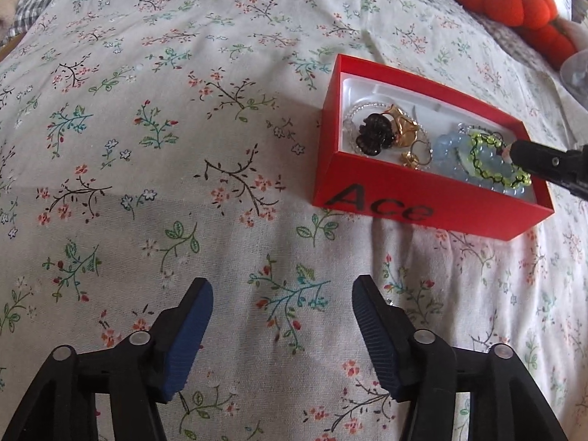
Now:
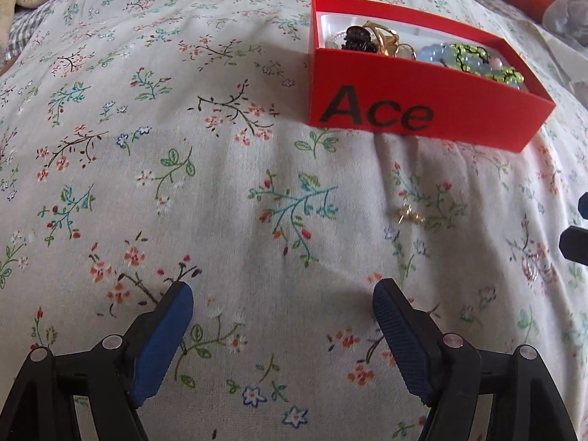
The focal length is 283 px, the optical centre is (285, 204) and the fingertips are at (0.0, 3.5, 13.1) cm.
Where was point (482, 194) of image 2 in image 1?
[459, 293]
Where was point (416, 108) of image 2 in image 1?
[419, 207]
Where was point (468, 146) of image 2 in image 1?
[460, 236]
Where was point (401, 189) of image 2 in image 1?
[388, 281]
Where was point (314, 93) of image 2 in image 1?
[323, 183]
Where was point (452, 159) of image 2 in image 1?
[442, 254]
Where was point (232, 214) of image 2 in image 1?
[232, 297]
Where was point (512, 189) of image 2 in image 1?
[490, 283]
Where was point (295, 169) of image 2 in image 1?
[294, 258]
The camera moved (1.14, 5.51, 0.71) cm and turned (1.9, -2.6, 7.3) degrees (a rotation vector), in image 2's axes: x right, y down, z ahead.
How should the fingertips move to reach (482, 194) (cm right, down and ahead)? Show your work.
Match in image 1: (459, 293)
Lens distortion: too large to triangulate
Estimated depth ≈ 14.5 cm
Right of the camera ≈ 12.3 cm
Down from the camera ≈ -0.6 cm
From the fingertips = (right, down, depth) − fingertips = (12.3, -0.6, 14.5) − (0.0, 3.5, 13.1) = (12.3, -4.1, 1.4) cm
Between the fingers? no
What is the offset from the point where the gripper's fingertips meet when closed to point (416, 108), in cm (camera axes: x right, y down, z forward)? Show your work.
Match in image 1: (419, 207)
Lens distortion: too large to triangulate
Estimated depth ≈ 15.4 cm
Right of the camera ≈ 8.2 cm
Down from the camera ≈ -6.0 cm
From the fingertips = (right, down, depth) − fingertips = (8.2, -6.0, 15.4) − (0.0, 3.5, 13.1) = (8.2, -9.5, 2.3) cm
Between the fingers? no
